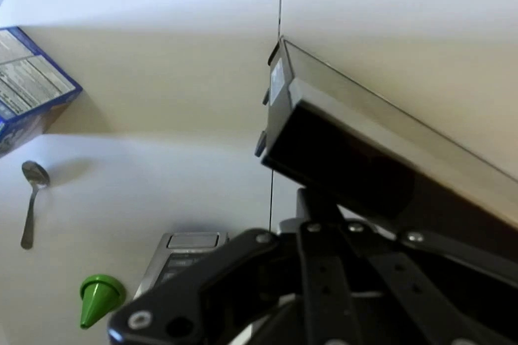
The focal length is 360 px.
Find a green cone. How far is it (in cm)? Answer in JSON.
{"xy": [101, 288], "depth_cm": 55.7}
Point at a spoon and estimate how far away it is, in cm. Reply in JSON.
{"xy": [35, 174], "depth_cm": 49.1}
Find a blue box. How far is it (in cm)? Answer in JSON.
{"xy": [2, 90], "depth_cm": 33.6}
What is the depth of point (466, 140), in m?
0.440
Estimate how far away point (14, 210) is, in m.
0.527
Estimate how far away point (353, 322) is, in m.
0.076
